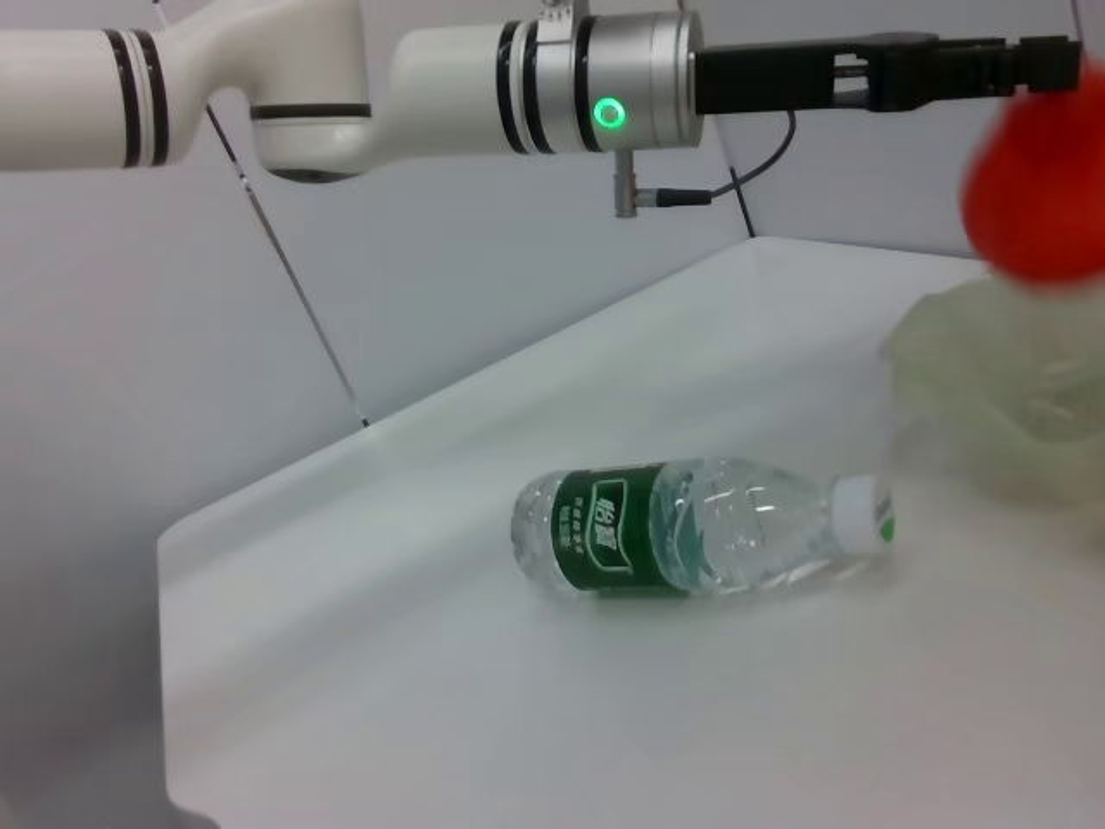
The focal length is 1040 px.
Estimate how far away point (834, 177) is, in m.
0.846
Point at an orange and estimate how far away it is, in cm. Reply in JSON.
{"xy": [1041, 190], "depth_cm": 37.2}
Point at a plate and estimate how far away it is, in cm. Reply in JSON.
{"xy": [993, 406], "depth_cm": 52.0}
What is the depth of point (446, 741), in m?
0.465
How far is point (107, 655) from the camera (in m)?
0.886
